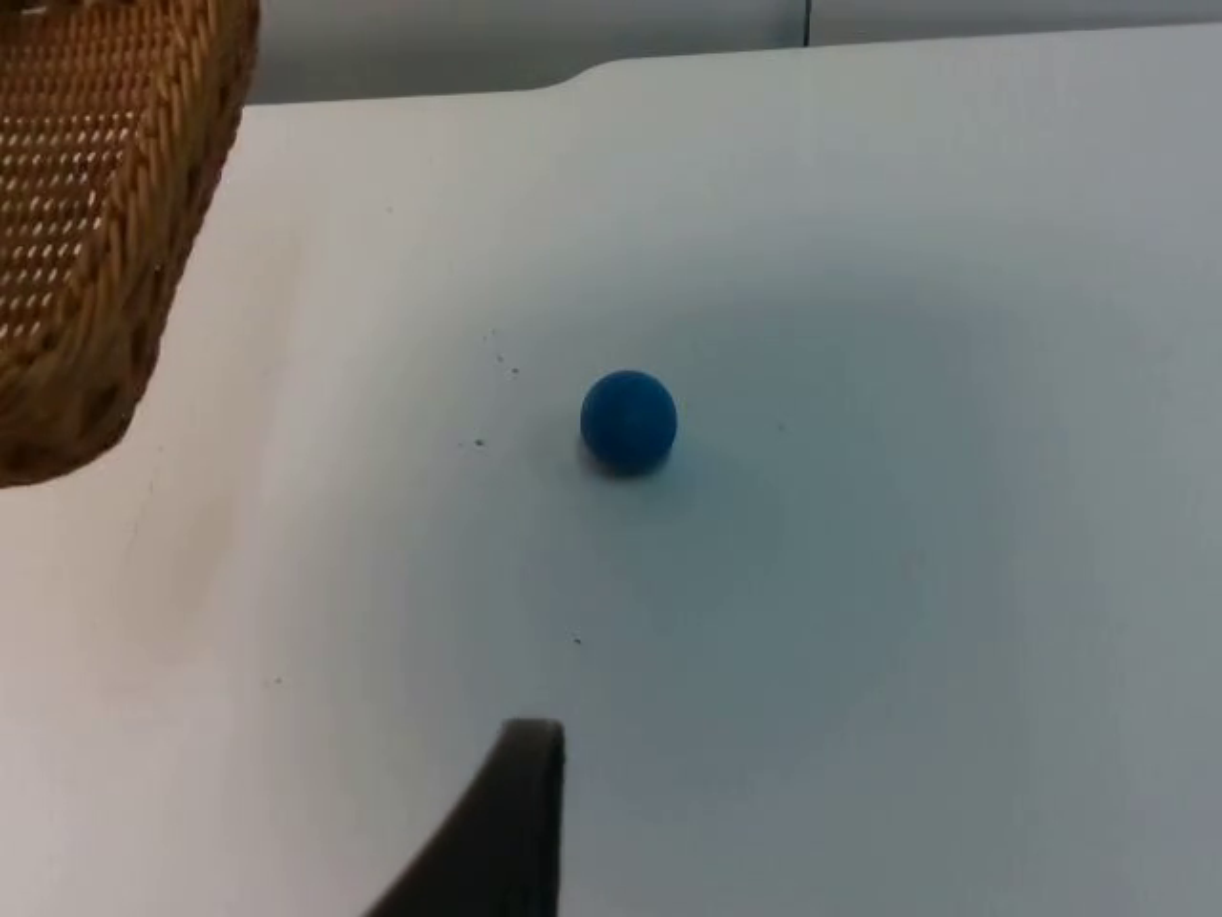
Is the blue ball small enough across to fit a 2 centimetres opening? no
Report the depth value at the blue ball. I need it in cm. 46.3 centimetres
